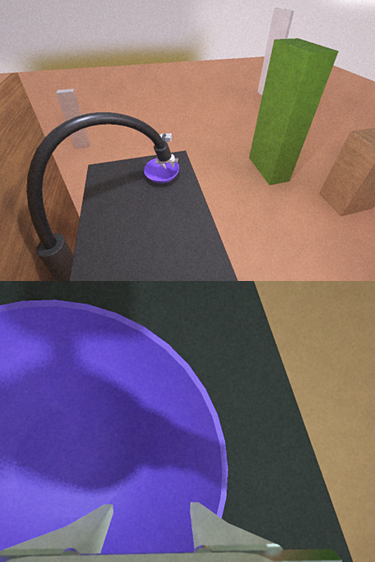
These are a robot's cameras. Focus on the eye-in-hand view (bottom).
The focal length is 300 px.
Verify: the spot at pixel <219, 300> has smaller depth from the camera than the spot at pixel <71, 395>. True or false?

False

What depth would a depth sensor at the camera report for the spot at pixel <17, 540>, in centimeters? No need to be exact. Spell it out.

Seventeen centimetres

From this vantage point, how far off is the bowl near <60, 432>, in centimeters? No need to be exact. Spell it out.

Nineteen centimetres

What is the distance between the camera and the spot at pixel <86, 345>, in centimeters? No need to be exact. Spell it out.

Seventeen centimetres

